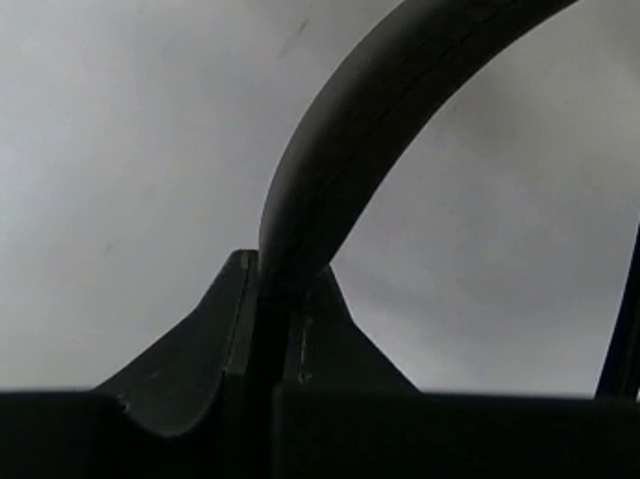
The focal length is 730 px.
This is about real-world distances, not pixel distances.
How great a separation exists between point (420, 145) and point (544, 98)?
0.160 feet

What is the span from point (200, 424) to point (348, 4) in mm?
201

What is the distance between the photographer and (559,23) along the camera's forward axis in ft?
0.83

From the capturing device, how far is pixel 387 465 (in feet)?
0.11

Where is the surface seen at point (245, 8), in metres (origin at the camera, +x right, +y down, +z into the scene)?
(-0.025, -0.077, 0.237)

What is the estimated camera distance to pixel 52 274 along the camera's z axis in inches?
10.67

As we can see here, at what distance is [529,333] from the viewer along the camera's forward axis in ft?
1.02

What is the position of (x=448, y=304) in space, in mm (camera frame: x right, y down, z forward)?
(52, 26, 300)

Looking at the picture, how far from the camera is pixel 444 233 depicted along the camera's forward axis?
28.5 centimetres

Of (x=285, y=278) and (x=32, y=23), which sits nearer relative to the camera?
(x=285, y=278)

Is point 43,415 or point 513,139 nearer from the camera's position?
point 43,415

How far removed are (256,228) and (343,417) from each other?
240 mm

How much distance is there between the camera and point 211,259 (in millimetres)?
277

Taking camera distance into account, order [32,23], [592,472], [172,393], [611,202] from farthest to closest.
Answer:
[611,202]
[32,23]
[172,393]
[592,472]

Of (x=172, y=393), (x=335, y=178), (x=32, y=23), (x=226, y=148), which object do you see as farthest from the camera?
(x=226, y=148)

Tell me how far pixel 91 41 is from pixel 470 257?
16.4 centimetres

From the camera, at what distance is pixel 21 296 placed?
27.4cm

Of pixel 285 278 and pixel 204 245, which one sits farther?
pixel 204 245

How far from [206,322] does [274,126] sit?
15.9cm

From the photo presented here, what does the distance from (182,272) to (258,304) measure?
0.17 meters

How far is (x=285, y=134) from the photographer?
0.26 metres

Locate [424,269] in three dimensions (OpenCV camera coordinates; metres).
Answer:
(0.041, 0.011, 0.291)

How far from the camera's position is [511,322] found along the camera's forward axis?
0.31 m
